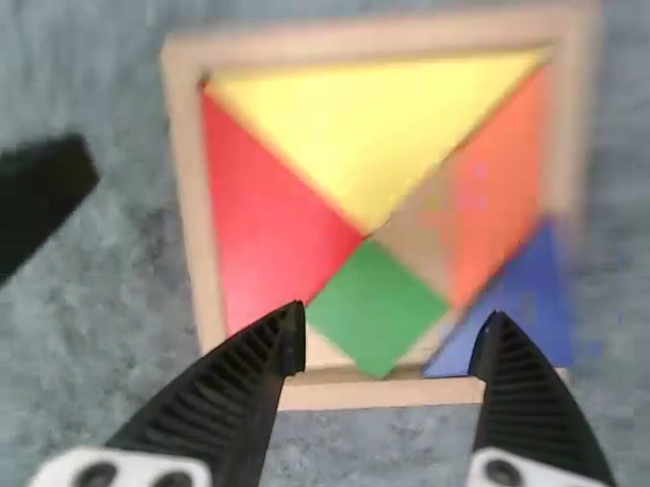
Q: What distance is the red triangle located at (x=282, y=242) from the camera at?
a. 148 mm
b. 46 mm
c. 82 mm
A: a.
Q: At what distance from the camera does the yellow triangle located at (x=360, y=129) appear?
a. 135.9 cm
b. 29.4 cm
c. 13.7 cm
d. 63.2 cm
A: c.
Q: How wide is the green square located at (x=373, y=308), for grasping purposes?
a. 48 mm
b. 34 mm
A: b.
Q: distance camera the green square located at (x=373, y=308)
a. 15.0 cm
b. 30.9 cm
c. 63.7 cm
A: a.
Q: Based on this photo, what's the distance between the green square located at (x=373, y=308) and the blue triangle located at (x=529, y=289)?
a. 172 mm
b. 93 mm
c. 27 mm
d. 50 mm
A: d.
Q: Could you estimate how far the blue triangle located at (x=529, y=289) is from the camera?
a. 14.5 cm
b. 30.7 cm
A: a.
